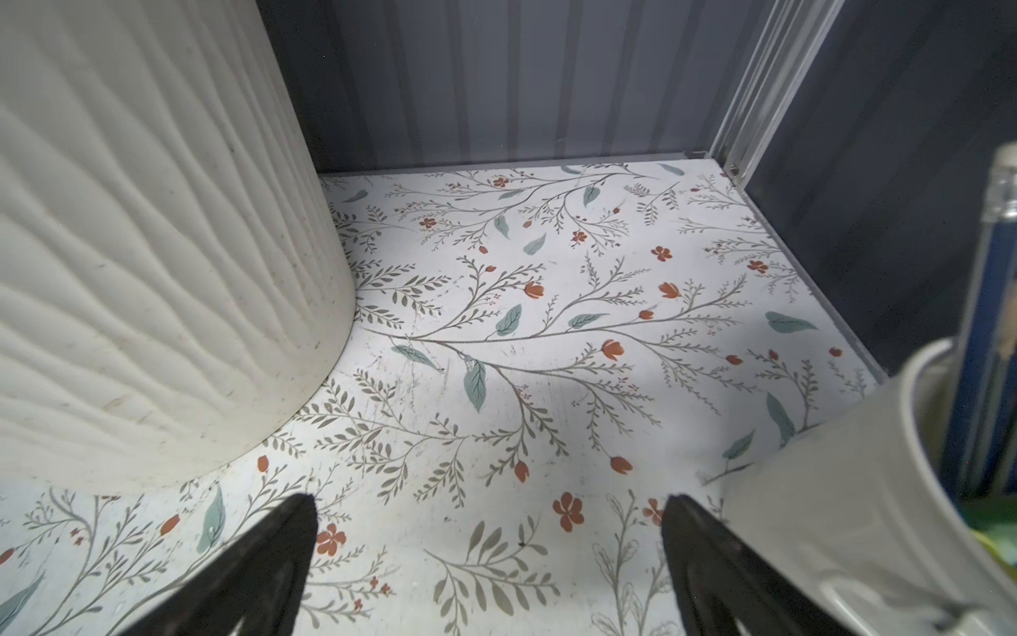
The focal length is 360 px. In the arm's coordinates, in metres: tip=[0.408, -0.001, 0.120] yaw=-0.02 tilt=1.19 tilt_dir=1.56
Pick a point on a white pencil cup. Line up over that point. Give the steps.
White pencil cup: pixel (842, 509)
Where the gripper would land: (492, 574)
Gap right in the picture ~ 0.115 m
Gap up in the picture ~ 0.005 m
Picture right, in the arm's axes = (cos(yaw), sin(yaw)) = (cos(-0.02), sin(-0.02)) = (1.000, -0.020)
Picture up, in the arm's axes = (-sin(yaw), cos(yaw)) = (0.020, 1.000)
Move = gap right * picture right + gap up * picture up = 0.115 * (1.000, -0.020) + 0.005 * (0.020, 1.000) = (0.115, 0.003) m
New position = tip + move = (0.408, -0.001) + (0.115, 0.003) = (0.523, 0.002) m
Distance to move = sqrt(0.115**2 + 0.003**2) = 0.115 m
Lined up before the move (within 0.02 m)? 0.115 >= 0.02, so no
